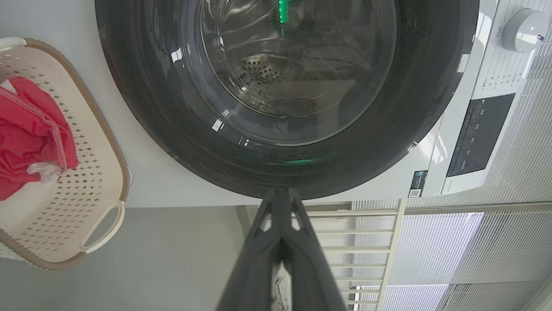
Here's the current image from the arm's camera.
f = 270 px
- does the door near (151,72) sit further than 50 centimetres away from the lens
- No
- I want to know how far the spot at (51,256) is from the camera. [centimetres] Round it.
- 37 centimetres
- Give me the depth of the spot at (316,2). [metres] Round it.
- 0.37 metres
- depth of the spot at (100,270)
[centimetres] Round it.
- 60 centimetres
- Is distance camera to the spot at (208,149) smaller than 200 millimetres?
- No
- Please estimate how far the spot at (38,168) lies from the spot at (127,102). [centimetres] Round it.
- 14 centimetres
